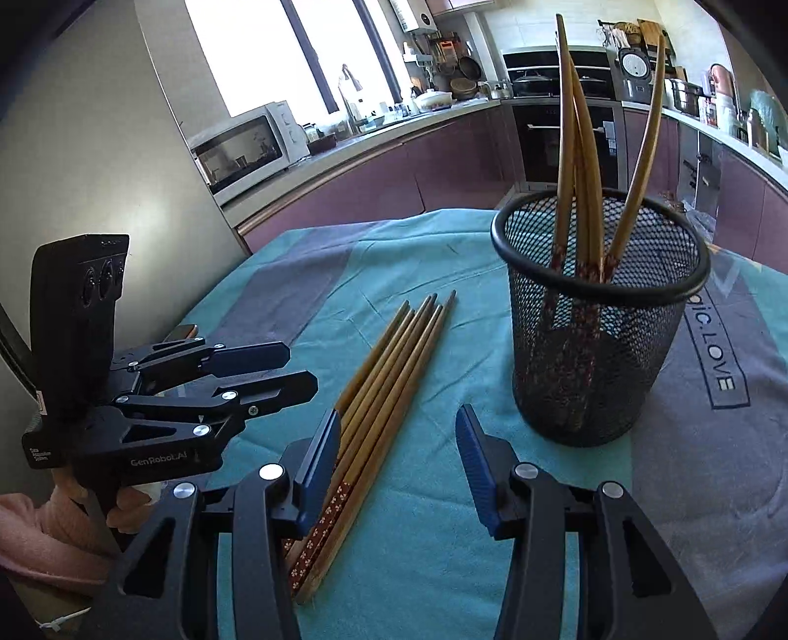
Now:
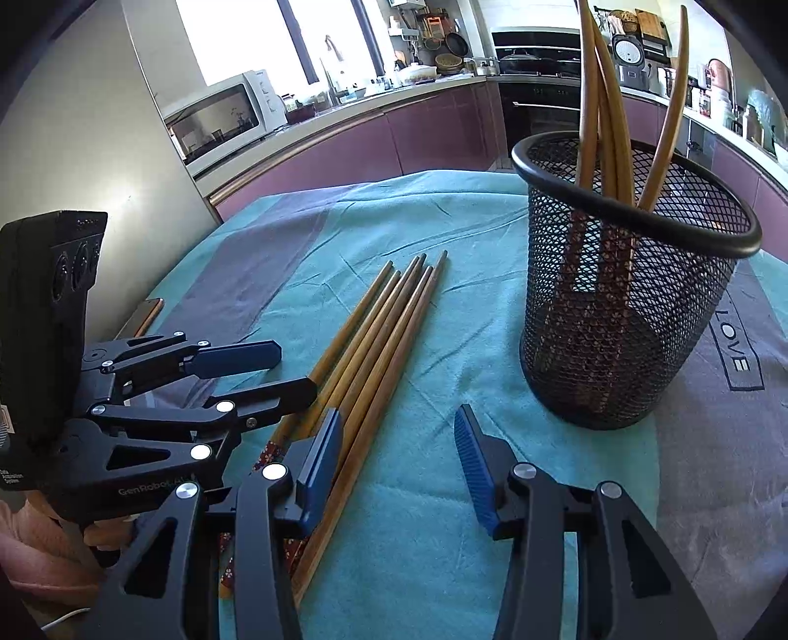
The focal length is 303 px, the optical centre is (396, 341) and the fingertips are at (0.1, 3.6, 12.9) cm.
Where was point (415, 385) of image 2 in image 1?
[423, 408]
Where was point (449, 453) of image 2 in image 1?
[451, 463]
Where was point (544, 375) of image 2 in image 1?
[529, 401]
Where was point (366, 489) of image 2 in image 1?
[379, 493]
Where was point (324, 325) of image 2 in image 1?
[348, 357]
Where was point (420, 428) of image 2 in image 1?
[426, 444]
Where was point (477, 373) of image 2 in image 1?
[475, 399]
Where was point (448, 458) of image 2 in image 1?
[450, 468]
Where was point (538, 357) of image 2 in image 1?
[524, 386]
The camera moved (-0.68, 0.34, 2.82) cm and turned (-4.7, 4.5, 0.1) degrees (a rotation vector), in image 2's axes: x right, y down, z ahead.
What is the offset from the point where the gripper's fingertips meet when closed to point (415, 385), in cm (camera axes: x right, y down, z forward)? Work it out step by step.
In image 1: (423, 408)
Lens distortion: small
Without the rotation = (423, 408) rotated by (4.7, -4.5, -0.1) degrees = (399, 382)
Disparity in x = 399 - 415 = -16 px
Pixels from centre = 399 - 396 = 3 px
Depth = (focal length * move right - pixels from centre * move ahead) / disparity = (303 * (-0.68) - 3 * 2.82) / (-16) = (-206.04 - 8.46) / (-16) = -214.5 / (-16) = 13.4 cm
Right of the camera = (x - centre x) * depth / focal length = (415 - 396) * 13.4 / 303 = 0.8 cm
Down from the camera = (y - centre y) * depth / focal length = (385 - 341) * 13.4 / 303 = 1.9 cm
From the fingertips = (right, down, depth) - fingertips = (0.8, 1.9, 13.4) - (0.1, 3.6, 12.9) = (0.7, -1.7, 0.5) cm
Would the fingertips close on that exact spot? maybe
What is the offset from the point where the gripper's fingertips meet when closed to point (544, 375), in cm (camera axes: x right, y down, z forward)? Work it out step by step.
In image 1: (529, 401)
Lens distortion: small
Without the rotation = (529, 401) rotated by (4.7, -4.5, -0.1) degrees = (500, 374)
Disparity in x = 500 - 544 = -44 px
Pixels from centre = 500 - 396 = 104 px
Depth = (focal length * move right - pixels from centre * move ahead) / disparity = (303 * (-0.68) - 104 * 2.82) / (-44) = (-206.04 - 293.28) / (-44) = -499.32 / (-44) = 11.3 cm
Right of the camera ≈ 6.1 cm
Down from the camera ≈ 1.4 cm
From the fingertips = (right, down, depth) - fingertips = (6.1, 1.4, 11.3) - (0.1, 3.6, 12.9) = (6.0, -2.2, -1.6) cm
Would the fingertips close on that exact spot? no
